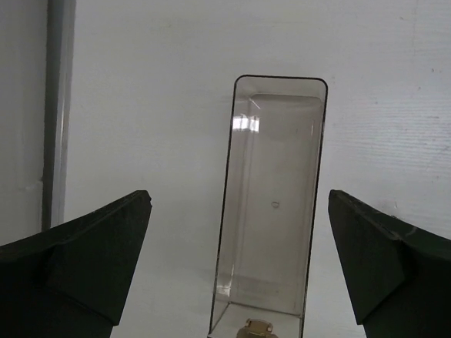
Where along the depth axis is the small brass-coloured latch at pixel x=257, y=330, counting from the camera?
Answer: 27.3cm.
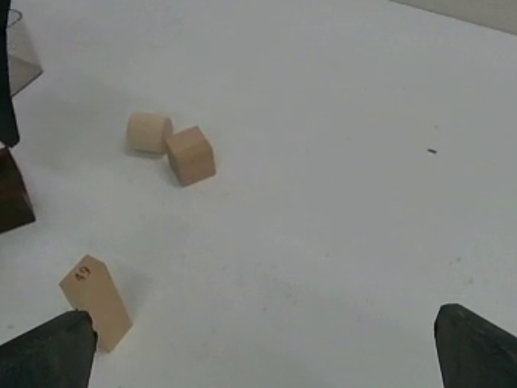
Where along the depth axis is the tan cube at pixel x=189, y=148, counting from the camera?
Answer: 46.0cm.
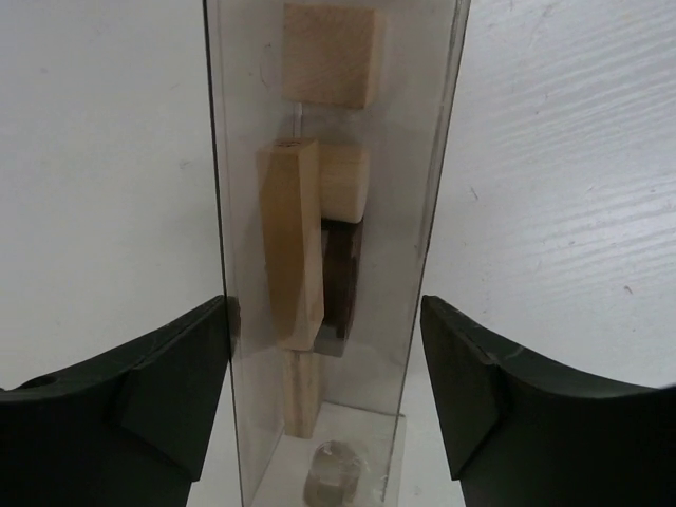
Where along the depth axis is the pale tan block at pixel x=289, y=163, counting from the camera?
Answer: 12.6cm.
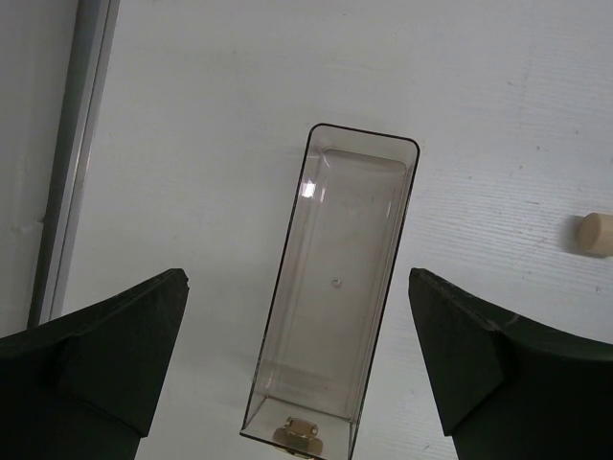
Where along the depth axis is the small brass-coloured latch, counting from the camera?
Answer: 27.7cm.
